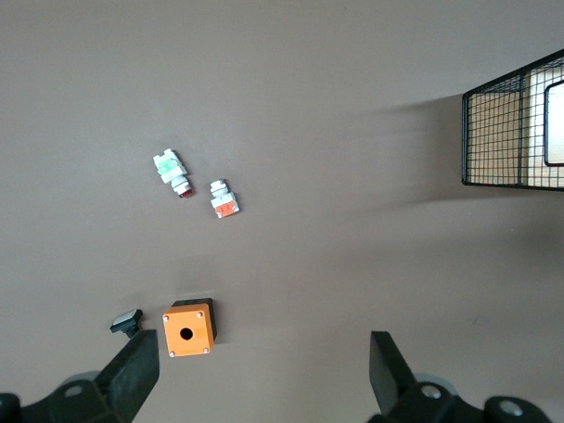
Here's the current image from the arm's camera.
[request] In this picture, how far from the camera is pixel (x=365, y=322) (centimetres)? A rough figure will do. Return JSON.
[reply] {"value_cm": 66}
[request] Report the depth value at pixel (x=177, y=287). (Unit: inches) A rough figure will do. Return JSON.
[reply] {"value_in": 26}
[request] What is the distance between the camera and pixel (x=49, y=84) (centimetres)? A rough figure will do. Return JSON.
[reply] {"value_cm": 62}
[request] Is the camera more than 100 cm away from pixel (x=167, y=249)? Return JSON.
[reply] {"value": false}
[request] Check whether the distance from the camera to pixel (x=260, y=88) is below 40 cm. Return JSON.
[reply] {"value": false}
